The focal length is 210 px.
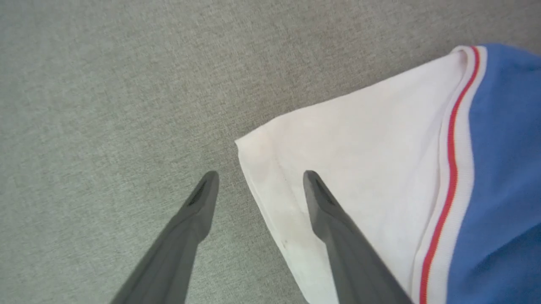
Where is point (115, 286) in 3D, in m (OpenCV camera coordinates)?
(-0.095, 0.077, 0.123)

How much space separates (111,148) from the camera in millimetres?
118

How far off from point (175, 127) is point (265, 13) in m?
0.086

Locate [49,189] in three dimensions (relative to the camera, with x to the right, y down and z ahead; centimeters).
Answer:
(-13.1, 1.7, 11.7)

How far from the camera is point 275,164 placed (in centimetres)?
12.1

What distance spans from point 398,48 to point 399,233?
0.114 m

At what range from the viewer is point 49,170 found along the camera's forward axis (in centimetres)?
11.7

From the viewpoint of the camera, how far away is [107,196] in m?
0.118

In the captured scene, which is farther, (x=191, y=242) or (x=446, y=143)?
(x=446, y=143)

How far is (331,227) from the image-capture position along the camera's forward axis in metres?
0.074

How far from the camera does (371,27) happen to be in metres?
0.124

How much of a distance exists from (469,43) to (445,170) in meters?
0.087

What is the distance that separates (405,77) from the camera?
12.3 centimetres

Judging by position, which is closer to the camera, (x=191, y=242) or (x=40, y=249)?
(x=191, y=242)

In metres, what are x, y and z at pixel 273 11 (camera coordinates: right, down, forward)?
(0.002, -0.089, 0.121)

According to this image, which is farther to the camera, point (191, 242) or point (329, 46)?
point (329, 46)

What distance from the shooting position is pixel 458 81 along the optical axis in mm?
121

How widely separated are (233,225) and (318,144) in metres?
0.070

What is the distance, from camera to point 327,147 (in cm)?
12.4

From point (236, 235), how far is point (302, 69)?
0.347 ft

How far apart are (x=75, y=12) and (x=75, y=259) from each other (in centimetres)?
15.1
